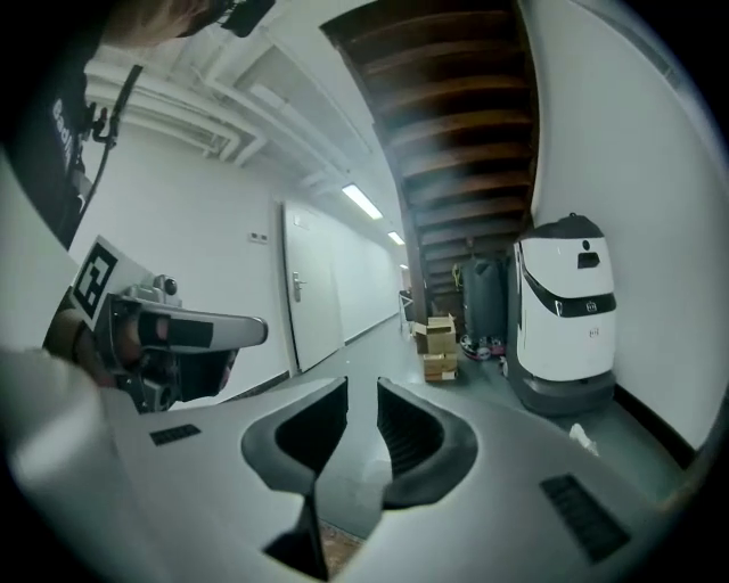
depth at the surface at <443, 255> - 2.03 m
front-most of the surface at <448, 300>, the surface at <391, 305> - the surface at <448, 300>
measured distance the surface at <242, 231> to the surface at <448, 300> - 3.04 m
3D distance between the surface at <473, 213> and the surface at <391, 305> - 3.78 m
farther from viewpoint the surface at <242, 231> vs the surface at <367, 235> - the surface at <367, 235>
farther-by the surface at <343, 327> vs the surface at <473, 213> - 1.19 m
